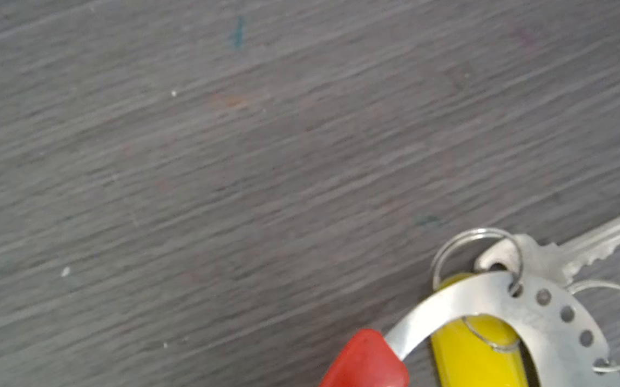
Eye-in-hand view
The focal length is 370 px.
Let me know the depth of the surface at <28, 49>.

11.0cm

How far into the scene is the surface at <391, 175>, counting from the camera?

10.8cm

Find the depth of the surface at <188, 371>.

9.6cm

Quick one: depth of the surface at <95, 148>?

10.5cm

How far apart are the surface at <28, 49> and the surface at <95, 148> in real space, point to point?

3.4cm

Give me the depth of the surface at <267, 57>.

11.3cm

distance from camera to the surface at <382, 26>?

11.6cm

